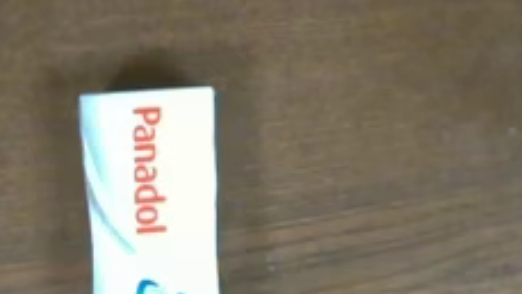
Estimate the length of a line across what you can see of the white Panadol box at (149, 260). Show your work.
Real span ~ 4.5 cm
Edges: (93, 262), (218, 258)
Apparent span = sqrt((218 - 93)**2 + (262 - 258)**2) = 125 px
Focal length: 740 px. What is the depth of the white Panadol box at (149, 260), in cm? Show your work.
Distance = focal length * real span / apparent span = 740 * 4.5 / 125 = 26.6 cm
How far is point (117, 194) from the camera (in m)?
0.27
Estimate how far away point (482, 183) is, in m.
0.31
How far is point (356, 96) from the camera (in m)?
0.32
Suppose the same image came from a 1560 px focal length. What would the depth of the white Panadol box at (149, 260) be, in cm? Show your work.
Distance = focal length * real span / apparent span = 1560 * 4.5 / 125 = 56.2 cm
